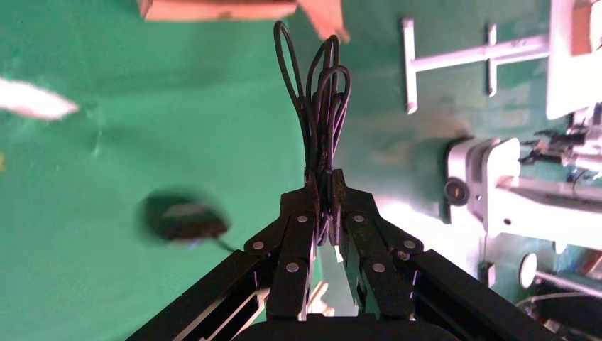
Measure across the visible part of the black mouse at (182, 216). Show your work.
Actual size ≈ 11.1 cm
Endpoints: (140, 210), (229, 224)
Size in pixels = √((229 - 140)² + (224 - 210)²) = 90 px
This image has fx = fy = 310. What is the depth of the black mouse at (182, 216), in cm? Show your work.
Distance = focal length · actual size / size in pixels = 310 · 11.1 / 90 = 38.2 cm
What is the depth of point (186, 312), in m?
0.07
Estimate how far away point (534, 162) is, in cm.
95.4
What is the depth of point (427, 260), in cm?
9.3
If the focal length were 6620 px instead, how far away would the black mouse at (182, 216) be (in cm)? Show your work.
Distance = focal length · actual size / size in pixels = 6620 · 11.1 / 90 = 816.5 cm
